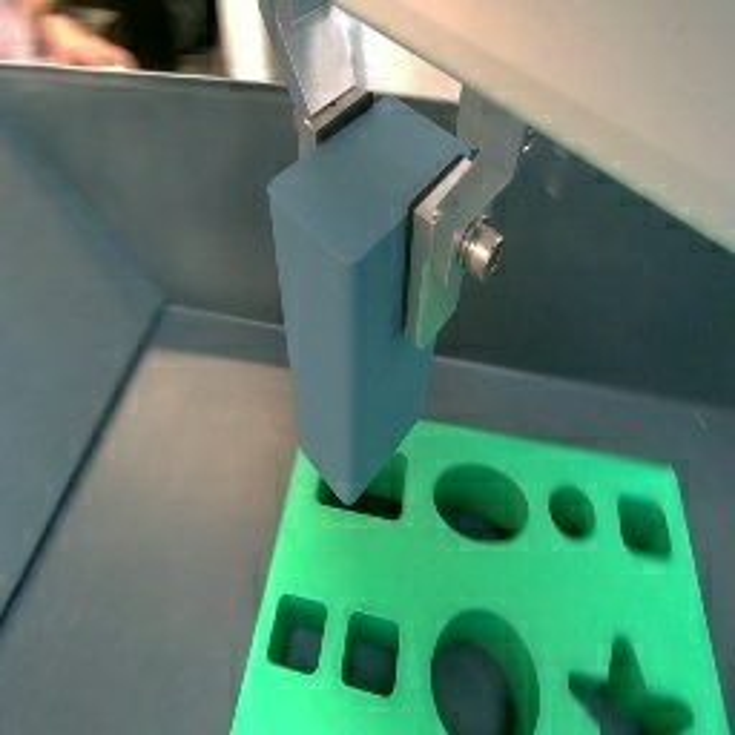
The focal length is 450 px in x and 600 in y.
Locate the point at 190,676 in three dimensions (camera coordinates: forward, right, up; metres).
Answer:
(0.268, -0.101, -0.140)

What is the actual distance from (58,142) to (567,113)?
1.363 feet

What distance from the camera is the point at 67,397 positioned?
0.340 m

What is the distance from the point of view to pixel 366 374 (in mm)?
136

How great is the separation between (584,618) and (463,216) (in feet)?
0.641

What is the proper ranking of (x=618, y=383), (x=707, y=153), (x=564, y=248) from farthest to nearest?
(x=618, y=383) → (x=564, y=248) → (x=707, y=153)

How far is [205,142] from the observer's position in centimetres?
33.7

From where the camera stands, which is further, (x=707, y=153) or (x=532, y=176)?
(x=532, y=176)

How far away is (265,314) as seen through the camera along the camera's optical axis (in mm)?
399

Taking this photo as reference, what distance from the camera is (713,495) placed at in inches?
12.34

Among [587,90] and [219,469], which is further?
[219,469]

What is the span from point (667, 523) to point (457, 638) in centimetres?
12.9

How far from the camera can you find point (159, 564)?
0.300m

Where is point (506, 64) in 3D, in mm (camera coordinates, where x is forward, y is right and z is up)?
(73, 24, 37)

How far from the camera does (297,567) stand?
9.80 inches

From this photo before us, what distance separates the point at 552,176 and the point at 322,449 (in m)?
0.227

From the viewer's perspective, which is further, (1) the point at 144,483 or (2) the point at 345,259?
(1) the point at 144,483

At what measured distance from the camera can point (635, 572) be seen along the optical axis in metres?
0.241

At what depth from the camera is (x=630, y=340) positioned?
0.337 m

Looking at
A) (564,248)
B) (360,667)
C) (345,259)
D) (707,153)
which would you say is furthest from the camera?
(564,248)

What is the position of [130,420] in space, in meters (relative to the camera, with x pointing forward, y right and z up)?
(0.356, -0.183, -0.032)

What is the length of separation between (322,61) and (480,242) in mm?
56

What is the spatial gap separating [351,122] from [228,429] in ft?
0.847
